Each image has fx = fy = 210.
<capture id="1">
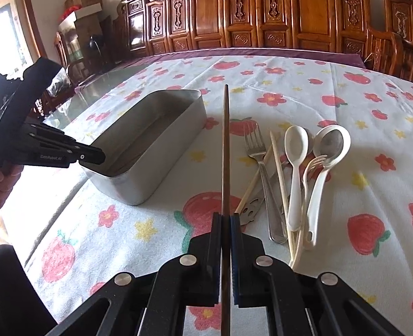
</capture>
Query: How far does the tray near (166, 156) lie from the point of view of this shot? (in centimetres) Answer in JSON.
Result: {"estimate_cm": 27.3}
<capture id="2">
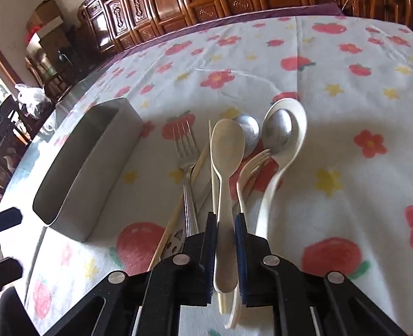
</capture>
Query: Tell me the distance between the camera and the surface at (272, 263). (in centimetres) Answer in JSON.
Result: {"estimate_cm": 7.4}
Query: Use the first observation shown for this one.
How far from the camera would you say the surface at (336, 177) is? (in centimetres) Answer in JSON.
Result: {"estimate_cm": 21.9}
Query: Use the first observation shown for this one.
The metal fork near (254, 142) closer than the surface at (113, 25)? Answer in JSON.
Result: {"estimate": true}
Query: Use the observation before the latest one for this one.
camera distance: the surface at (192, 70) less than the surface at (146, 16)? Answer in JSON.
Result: {"estimate": true}
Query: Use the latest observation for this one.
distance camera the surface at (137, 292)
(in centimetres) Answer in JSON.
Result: {"estimate_cm": 6.8}
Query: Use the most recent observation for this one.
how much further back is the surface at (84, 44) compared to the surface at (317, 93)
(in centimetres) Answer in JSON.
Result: {"estimate_cm": 127.5}
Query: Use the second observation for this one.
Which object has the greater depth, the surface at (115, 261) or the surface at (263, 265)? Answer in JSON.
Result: {"estimate": "surface at (115, 261)"}
